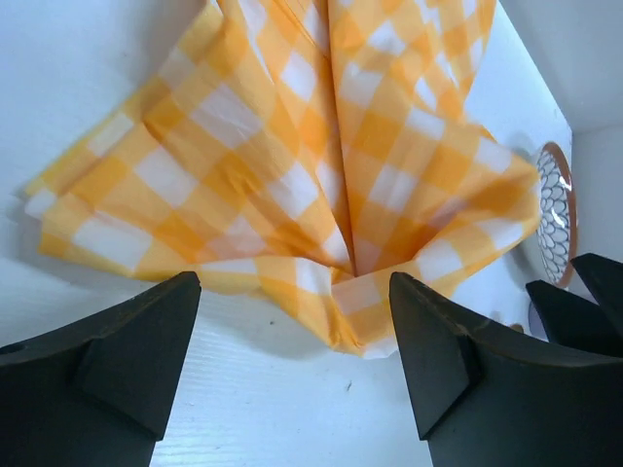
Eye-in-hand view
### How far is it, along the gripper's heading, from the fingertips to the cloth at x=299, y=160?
3.1 inches along the approach axis.

